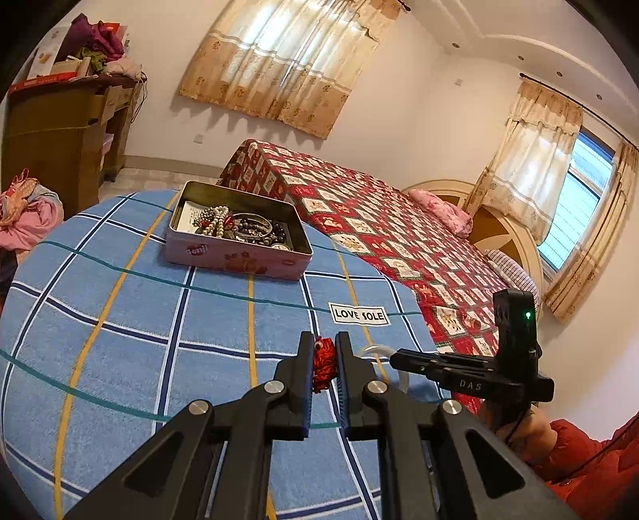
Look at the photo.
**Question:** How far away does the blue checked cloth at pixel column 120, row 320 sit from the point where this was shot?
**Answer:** Relative to the camera, the blue checked cloth at pixel column 120, row 320 sits at a depth of 17.1 centimetres.

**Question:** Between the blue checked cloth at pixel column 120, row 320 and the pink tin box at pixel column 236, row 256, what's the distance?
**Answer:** Going straight from the blue checked cloth at pixel column 120, row 320 to the pink tin box at pixel column 236, row 256 covers 16.4 centimetres.

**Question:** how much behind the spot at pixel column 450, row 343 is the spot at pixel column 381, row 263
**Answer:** The camera's distance to the spot at pixel column 381, row 263 is greater than its distance to the spot at pixel column 450, row 343 by 14.4 centimetres.

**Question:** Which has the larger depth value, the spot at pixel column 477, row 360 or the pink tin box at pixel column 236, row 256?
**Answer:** Comparing how far the spot at pixel column 477, row 360 and the pink tin box at pixel column 236, row 256 are from the camera, the farther is the pink tin box at pixel column 236, row 256.

